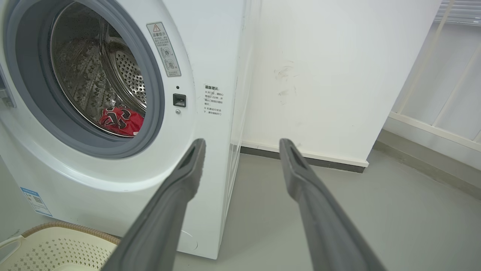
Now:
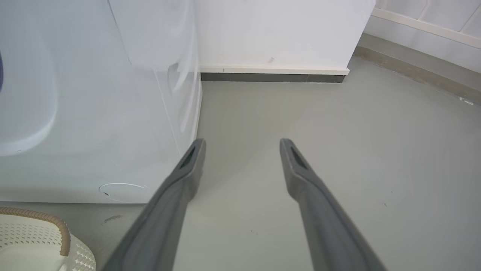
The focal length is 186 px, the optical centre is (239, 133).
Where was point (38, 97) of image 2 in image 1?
[162, 160]
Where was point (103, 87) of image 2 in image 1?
[208, 164]
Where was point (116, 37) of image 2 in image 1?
[228, 144]
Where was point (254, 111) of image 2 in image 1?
[281, 186]
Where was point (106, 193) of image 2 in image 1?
hidden
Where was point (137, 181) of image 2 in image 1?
[190, 229]
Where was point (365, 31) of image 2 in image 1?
[385, 129]
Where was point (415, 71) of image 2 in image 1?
[434, 171]
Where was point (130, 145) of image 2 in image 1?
[203, 201]
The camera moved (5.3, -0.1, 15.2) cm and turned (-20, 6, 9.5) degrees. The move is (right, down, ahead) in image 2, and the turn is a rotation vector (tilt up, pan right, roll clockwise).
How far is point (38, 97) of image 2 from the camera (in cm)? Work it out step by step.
Same point in image 1: (162, 160)
Lens distortion: too large to triangulate
Estimated depth ≈ 22.6 cm
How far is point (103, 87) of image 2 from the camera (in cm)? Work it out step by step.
Same point in image 1: (208, 164)
Lens distortion: small
With the camera's turn undone = (208, 164) rotated by (20, -6, -9.5) degrees = (188, 105)
Disparity in x = 188 - 103 = 85 px
Pixels from centre = 188 - 239 = -51 px
Depth = (focal length * move right - pixels from centre * move ahead) / disparity = (186 * 5.3 - (-51) * 15.2) / 85 = (985.8 - (-775.2)) / 85 = 1761 / 85 = 20.7 cm
